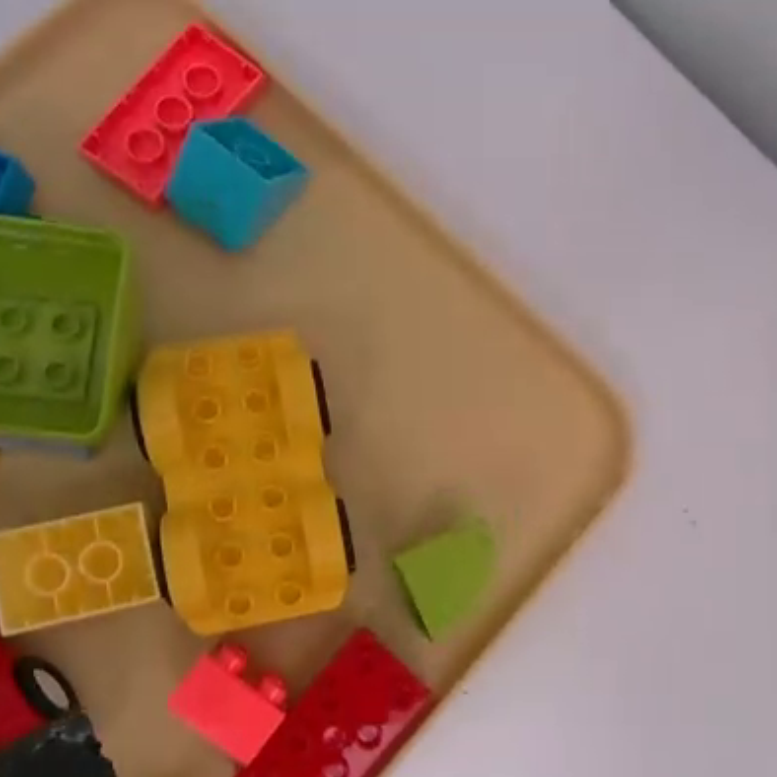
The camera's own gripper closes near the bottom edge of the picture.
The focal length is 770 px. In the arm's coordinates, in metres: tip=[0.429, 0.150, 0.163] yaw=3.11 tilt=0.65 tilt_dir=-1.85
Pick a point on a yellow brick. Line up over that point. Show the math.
Yellow brick: at (71, 570)
Spot straight below the gripper: (377, 666)
Error right in the image ≈ -0.098 m
Error up in the image ≈ 0.031 m
Image right, in the arm's axes = (cos(yaw), sin(yaw)) = (cos(3.11), sin(3.11)) = (-1.000, 0.032)
Image up, in the arm's axes = (-sin(yaw), cos(yaw)) = (-0.032, -1.000)
Move = error right × image right + error up × image up = -0.098 × (-1.000, 0.032) + 0.031 × (-0.032, -1.000) = (0.097, -0.034) m
Goal = tip + move = (0.429, 0.150) + (0.097, -0.034) = (0.526, 0.116) m
Length of the move = √(0.097² + (-0.034)²) = 0.103 m
Already lined up (within 0.02 m)? 0.103 ≥ 0.02, so no
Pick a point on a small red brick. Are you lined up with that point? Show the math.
Small red brick: at (231, 701)
Spot straight below the gripper: (377, 666)
Error right in the image ≈ -0.046 m
Error up in the image ≈ -0.009 m
Image right, in the arm's axes = (cos(yaw), sin(yaw)) = (cos(3.11), sin(3.11)) = (-1.000, 0.032)
Image up, in the arm's axes = (-sin(yaw), cos(yaw)) = (-0.032, -1.000)
Move = error right × image right + error up × image up = -0.046 × (-1.000, 0.032) + (-0.009) × (-0.032, -1.000) = (0.046, 0.008) m
Goal = tip + move = (0.429, 0.150) + (0.046, 0.008) = (0.475, 0.158) m
Length of the move = √(0.046² + 0.008²) = 0.047 m
Lined up (within 0.02 m)? 0.047 ≥ 0.02, so no
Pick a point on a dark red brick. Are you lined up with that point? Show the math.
Dark red brick: at (334, 734)
Spot straight below the gripper: (377, 666)
Error right in the image ≈ -0.014 m
Error up in the image ≈ -0.021 m
Image right, in the arm's axes = (cos(yaw), sin(yaw)) = (cos(3.11), sin(3.11)) = (-1.000, 0.032)
Image up, in the arm's axes = (-sin(yaw), cos(yaw)) = (-0.032, -1.000)
Move = error right × image right + error up × image up = -0.014 × (-1.000, 0.032) + (-0.021) × (-0.032, -1.000) = (0.015, 0.021) m
Goal = tip + move = (0.429, 0.150) + (0.015, 0.021) = (0.444, 0.171) m
Length of the move = √(0.015² + 0.021²) = 0.026 m
Lined up (within 0.02 m)? 0.026 ≥ 0.02, so no
